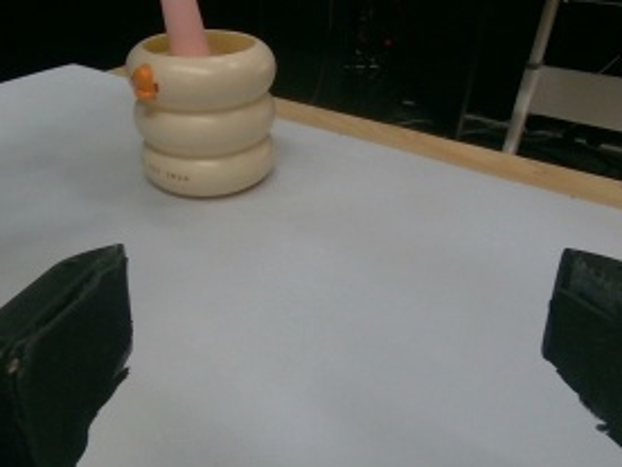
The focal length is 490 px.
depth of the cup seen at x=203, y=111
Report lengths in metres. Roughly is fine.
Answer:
0.32 m
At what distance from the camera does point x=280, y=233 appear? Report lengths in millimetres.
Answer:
322 mm
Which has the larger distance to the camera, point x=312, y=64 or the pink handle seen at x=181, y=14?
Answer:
point x=312, y=64
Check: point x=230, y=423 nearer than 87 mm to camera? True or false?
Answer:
false
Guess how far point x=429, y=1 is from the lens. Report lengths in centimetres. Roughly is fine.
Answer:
173 cm
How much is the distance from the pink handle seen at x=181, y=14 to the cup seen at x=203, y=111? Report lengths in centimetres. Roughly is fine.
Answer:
6 cm
